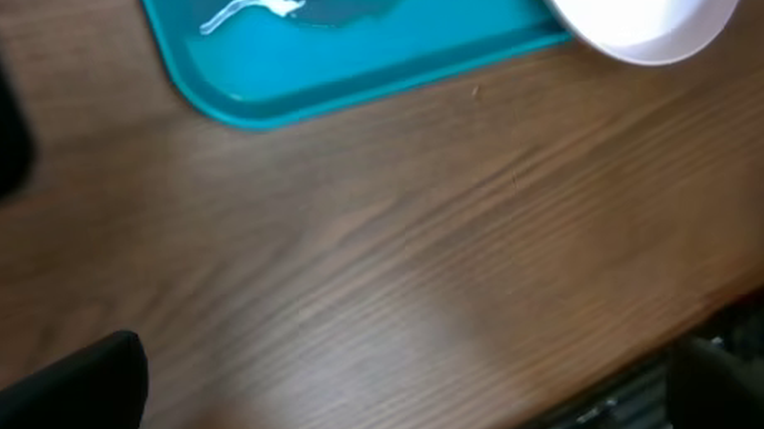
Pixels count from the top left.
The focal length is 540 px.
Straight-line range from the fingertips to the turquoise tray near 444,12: 28.6 centimetres.
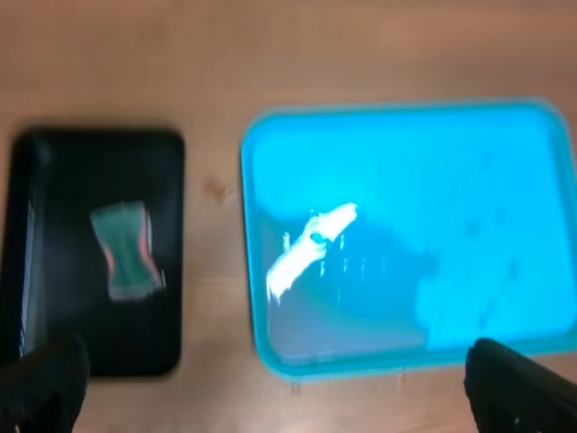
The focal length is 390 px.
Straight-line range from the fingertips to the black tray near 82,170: 43.2 centimetres.
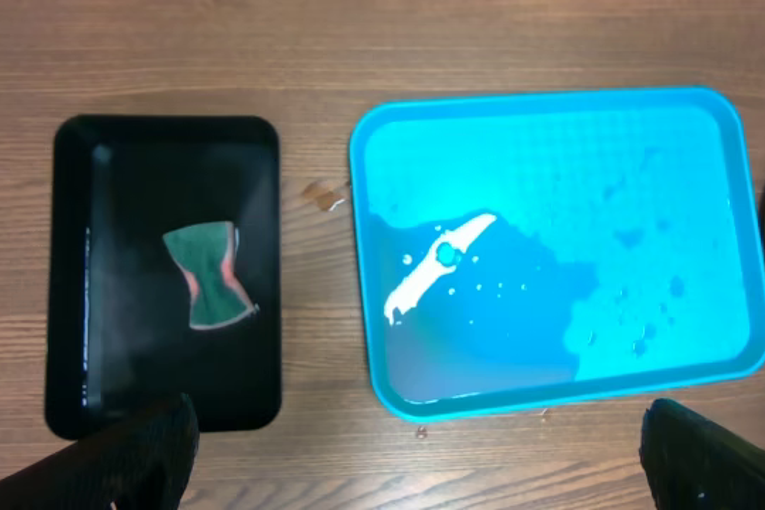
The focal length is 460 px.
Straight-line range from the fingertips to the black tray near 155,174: 42.5 centimetres.
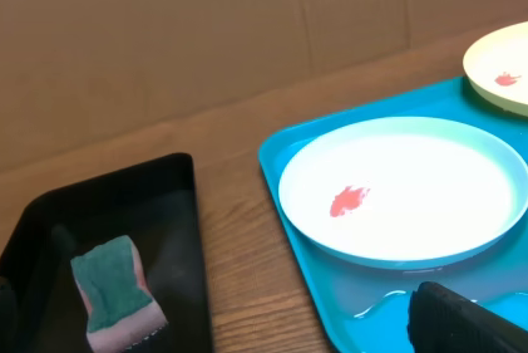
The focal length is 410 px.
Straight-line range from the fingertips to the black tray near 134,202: 35.3 centimetres.
